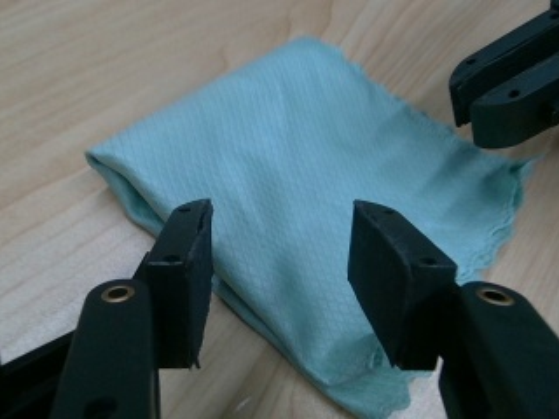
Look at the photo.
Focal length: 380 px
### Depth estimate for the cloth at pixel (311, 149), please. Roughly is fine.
Roughly 6 inches from the viewpoint.

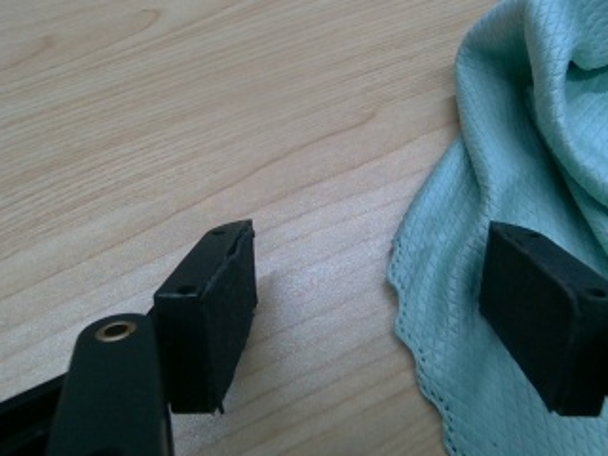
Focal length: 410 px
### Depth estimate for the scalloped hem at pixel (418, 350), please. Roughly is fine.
Roughly 4 inches from the viewpoint.

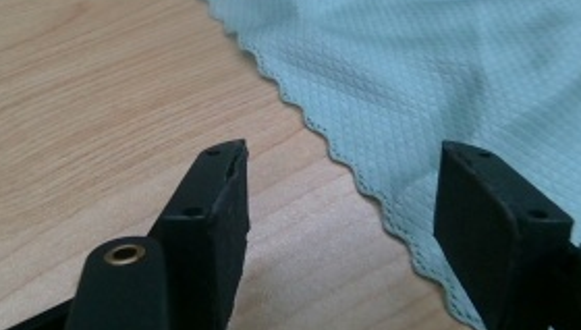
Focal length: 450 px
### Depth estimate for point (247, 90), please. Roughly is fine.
Roughly 6 inches from the viewpoint.

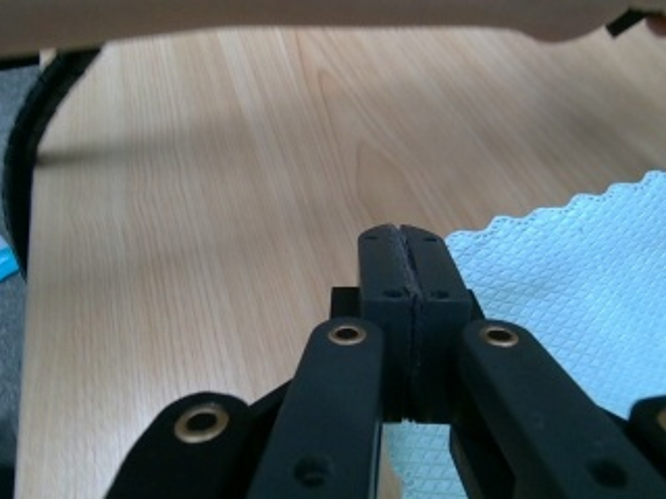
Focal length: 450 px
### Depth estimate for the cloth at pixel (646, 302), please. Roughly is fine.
Roughly 6 inches from the viewpoint.

